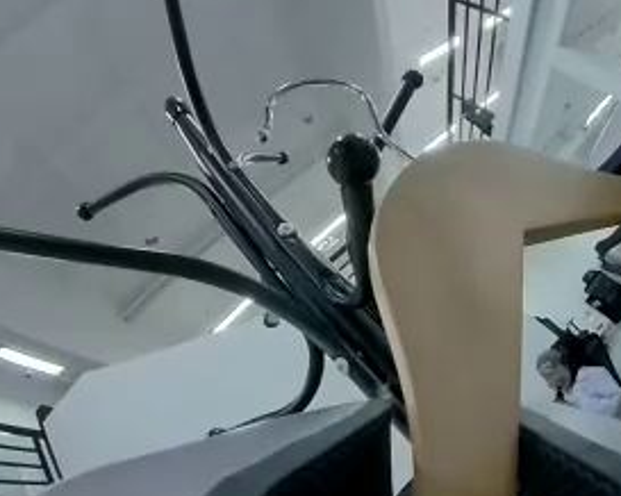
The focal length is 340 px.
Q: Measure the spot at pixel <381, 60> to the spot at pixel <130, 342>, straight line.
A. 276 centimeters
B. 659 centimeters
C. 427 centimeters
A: B. 659 centimeters
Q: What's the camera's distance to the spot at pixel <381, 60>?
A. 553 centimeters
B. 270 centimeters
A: A. 553 centimeters
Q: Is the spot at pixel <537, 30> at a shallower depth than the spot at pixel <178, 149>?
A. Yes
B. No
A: A. Yes
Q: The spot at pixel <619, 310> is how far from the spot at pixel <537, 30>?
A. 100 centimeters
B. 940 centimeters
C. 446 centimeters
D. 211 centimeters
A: C. 446 centimeters
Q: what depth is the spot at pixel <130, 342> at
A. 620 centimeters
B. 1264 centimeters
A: A. 620 centimeters
